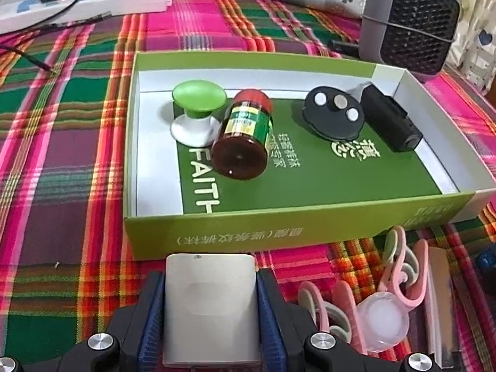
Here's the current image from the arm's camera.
1. To get the white power strip out of the picture by the longest sideways route, do I slide it left or right?
right
2. Which direction, right or left in the image, do you nudge the green-topped knob to move it nearer the white power strip?
left
3. Which statement about distance from the camera is false: the red-capped jar is nearer or the white power strip is nearer?
the white power strip is nearer
